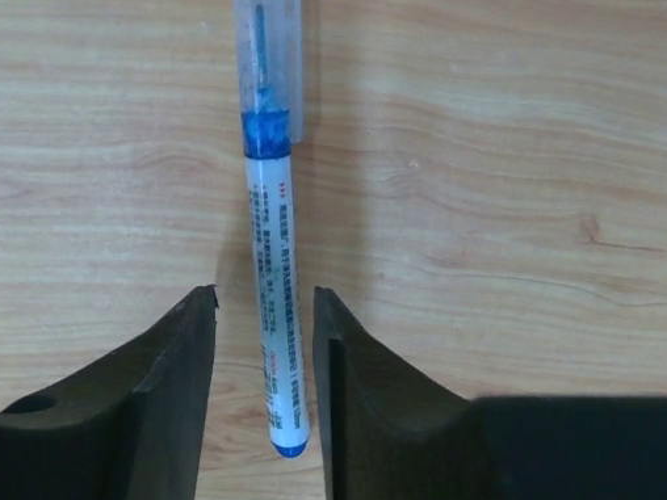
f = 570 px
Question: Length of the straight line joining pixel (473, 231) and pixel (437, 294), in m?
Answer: My estimate is 0.021 m.

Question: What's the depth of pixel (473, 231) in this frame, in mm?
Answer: Its depth is about 156 mm.

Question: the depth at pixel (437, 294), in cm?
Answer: Somewhere near 16.3 cm.

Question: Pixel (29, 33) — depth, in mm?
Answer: Roughly 128 mm.

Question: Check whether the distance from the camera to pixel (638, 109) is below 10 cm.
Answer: No

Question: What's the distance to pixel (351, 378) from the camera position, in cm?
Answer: I'd estimate 8.6 cm.

